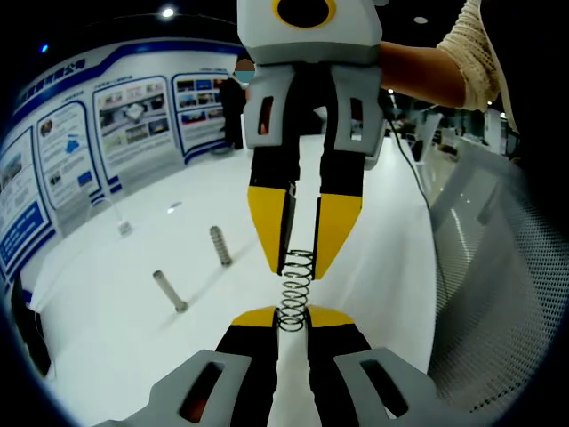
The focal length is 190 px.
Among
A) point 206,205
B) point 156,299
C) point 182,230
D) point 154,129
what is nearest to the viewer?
point 156,299

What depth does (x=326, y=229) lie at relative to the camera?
87 mm

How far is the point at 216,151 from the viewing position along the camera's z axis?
1036 millimetres

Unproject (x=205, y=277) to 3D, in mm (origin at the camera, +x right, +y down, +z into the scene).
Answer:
(-107, 78, 222)

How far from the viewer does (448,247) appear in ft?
0.707

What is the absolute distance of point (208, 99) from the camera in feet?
6.447

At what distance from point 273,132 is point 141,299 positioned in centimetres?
26.5

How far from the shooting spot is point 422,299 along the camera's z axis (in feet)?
0.496

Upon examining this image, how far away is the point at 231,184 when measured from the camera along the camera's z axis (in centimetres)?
55.3

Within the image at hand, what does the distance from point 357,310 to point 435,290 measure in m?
0.100

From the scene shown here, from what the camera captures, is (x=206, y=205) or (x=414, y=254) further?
(x=206, y=205)

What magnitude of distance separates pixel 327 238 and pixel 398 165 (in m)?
0.655

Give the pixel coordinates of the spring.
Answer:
(295, 286)

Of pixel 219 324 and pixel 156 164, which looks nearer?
pixel 219 324

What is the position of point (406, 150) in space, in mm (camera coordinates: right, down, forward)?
(626, -355, 803)

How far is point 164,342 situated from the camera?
0.440 feet

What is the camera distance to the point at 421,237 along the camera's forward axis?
0.236 metres

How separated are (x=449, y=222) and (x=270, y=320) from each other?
338mm
